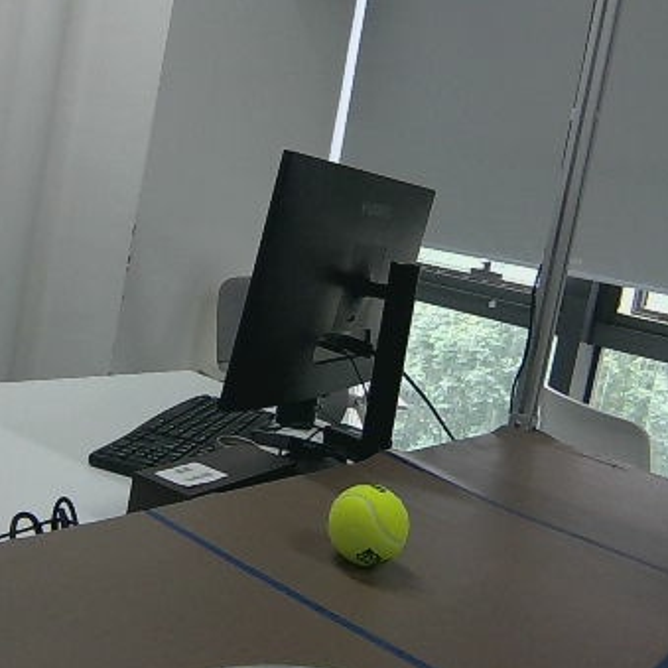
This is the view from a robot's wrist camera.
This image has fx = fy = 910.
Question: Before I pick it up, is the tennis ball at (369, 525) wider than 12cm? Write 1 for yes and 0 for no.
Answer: 0

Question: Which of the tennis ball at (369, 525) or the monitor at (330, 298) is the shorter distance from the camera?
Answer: The tennis ball.

